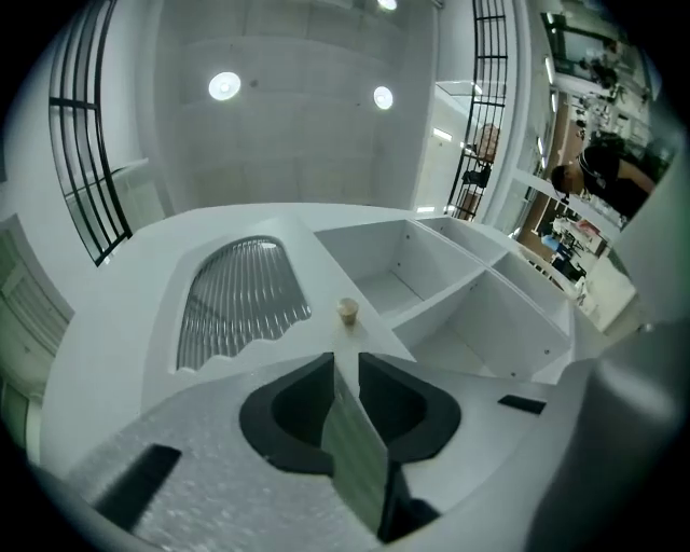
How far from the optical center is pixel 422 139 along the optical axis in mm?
3130

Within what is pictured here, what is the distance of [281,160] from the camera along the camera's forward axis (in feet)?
9.892

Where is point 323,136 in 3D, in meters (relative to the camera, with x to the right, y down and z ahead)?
(-0.493, -3.128, 3.022)

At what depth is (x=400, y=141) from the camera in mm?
3350

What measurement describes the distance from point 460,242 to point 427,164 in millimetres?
4560

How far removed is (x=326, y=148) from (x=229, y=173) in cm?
222.5

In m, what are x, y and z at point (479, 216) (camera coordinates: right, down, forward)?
(3.000, -1.306, 2.942)

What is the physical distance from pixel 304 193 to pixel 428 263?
3.970m

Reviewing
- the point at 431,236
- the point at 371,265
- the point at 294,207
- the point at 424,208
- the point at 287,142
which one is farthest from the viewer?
the point at 424,208

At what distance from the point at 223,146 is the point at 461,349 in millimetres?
4344

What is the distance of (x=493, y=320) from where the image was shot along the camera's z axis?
35.0 centimetres

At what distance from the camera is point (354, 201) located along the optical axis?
440.9cm

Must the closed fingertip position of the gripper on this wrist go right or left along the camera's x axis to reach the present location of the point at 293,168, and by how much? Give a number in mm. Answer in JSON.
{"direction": "left", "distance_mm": 1196}

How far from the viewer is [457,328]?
461 mm

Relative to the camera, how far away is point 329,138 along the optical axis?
121.99 inches

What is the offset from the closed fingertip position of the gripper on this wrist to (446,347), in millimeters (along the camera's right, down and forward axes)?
(302, 173, 317)

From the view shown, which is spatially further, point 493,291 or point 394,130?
point 394,130

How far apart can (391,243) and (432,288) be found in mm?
221

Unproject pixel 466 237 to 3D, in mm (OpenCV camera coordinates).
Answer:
(527, -160, 608)

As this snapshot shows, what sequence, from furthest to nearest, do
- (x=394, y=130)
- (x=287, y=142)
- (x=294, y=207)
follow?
(x=394, y=130)
(x=287, y=142)
(x=294, y=207)

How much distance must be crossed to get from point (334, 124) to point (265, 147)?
5.317 ft

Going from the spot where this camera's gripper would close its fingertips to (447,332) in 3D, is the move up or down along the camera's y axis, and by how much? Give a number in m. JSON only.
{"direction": "down", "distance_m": 0.140}

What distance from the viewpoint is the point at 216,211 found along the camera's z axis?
1323 mm

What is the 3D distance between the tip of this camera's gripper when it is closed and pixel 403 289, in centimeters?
55.5

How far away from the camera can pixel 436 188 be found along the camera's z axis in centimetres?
429.4

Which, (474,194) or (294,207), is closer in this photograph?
(294,207)
